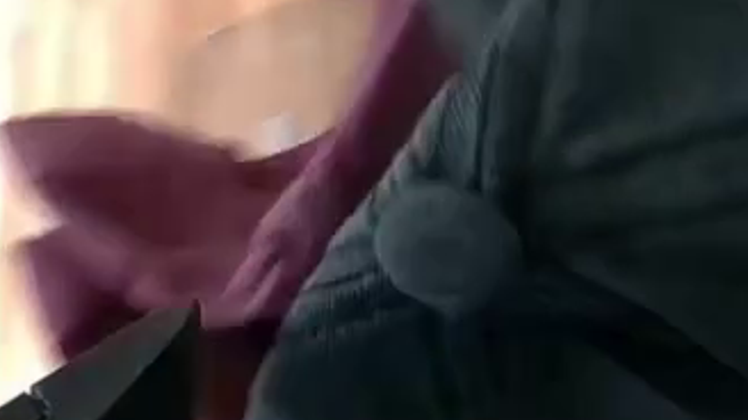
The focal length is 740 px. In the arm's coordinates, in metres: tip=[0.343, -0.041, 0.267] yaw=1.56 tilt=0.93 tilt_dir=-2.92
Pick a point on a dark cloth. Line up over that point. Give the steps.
Dark cloth: at (740, 119)
Spot straight below the gripper: (390, 345)
Gap right in the image ≈ 0.048 m
Gap up in the image ≈ 0.013 m
Image right, in the arm's axes = (cos(yaw), sin(yaw)) = (cos(1.56), sin(1.56)) = (0.011, 1.000)
Image up, in the arm's axes = (-sin(yaw), cos(yaw)) = (-1.000, 0.011)
Move = gap right × image right + gap up × image up = 0.048 × (0.011, 1.000) + 0.013 × (-1.000, 0.011) = (-0.012, 0.048) m
Goal = tip + move = (0.343, -0.041) + (-0.012, 0.048) = (0.331, 0.007) m
Length of the move = √((-0.012)² + 0.048²) = 0.049 m
Lined up to begin with (within 0.02 m)? 0.049 ≥ 0.02, so no
